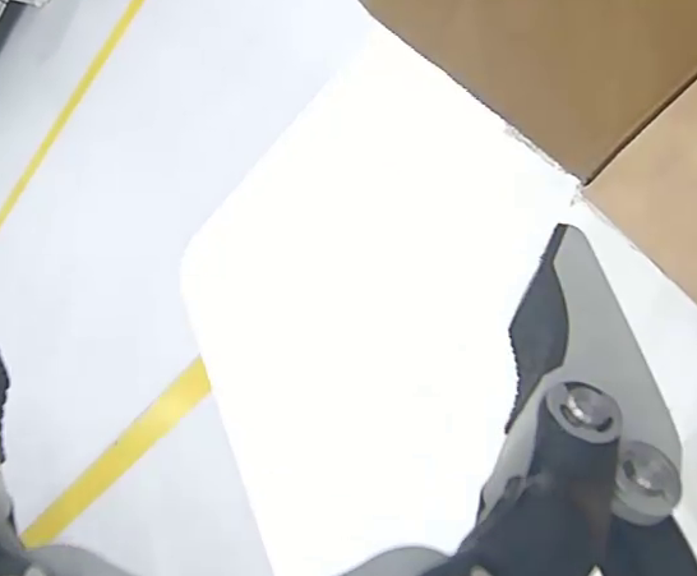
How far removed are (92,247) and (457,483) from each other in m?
1.792

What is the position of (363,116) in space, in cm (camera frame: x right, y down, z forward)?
(1.5, -15.5, 55.2)

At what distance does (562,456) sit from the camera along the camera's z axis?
87mm

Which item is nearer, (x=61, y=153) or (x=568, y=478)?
(x=568, y=478)

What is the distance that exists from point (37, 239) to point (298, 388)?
2.056 meters

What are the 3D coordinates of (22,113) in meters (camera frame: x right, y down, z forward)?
(-1.485, -0.787, 2.525)

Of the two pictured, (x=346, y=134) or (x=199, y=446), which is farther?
(x=199, y=446)

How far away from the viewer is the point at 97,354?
184.3 cm

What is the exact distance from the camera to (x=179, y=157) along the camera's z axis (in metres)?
1.728

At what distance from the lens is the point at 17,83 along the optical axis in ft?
8.618

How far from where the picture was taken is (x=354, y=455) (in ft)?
1.675

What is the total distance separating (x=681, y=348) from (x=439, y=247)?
6.69 inches

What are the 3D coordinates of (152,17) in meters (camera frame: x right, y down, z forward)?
(-0.668, -0.936, 1.948)

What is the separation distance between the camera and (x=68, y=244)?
6.785ft

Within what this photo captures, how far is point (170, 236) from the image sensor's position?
1.704 meters

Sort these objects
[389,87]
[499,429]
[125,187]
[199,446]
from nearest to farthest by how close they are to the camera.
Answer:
[499,429] → [389,87] → [199,446] → [125,187]

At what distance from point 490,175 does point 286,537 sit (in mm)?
339

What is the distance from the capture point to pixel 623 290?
407 mm

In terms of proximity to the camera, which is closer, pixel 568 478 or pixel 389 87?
pixel 568 478

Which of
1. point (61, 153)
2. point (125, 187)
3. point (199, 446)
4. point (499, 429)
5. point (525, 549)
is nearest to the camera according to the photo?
point (525, 549)

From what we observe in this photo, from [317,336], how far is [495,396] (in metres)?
0.163

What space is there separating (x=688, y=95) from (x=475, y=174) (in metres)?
0.238

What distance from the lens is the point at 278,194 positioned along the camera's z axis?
0.602 metres
